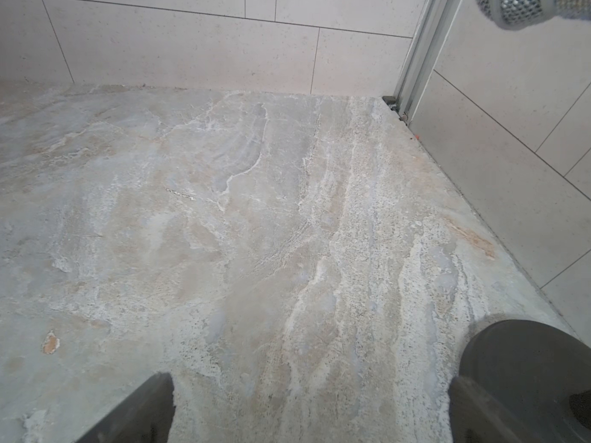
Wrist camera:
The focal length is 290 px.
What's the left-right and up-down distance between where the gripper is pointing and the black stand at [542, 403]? right: 4.8 inches; down: 2.3 inches
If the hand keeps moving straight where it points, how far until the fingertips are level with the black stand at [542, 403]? 1.4 inches
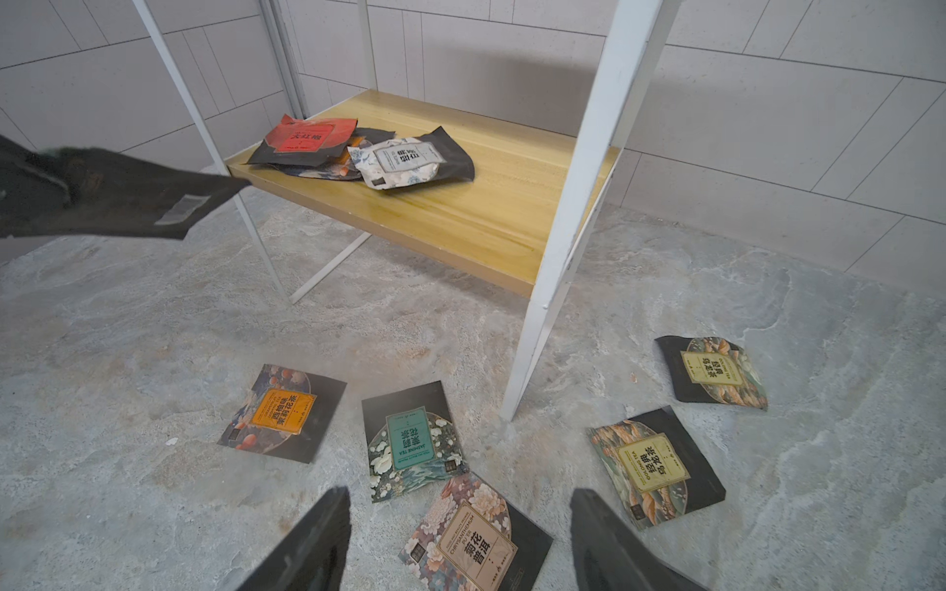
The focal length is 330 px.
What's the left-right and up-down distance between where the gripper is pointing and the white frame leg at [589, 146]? right: 2.0 inches; up: 3.3 inches
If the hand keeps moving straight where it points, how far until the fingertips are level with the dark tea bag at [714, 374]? 8.6 inches
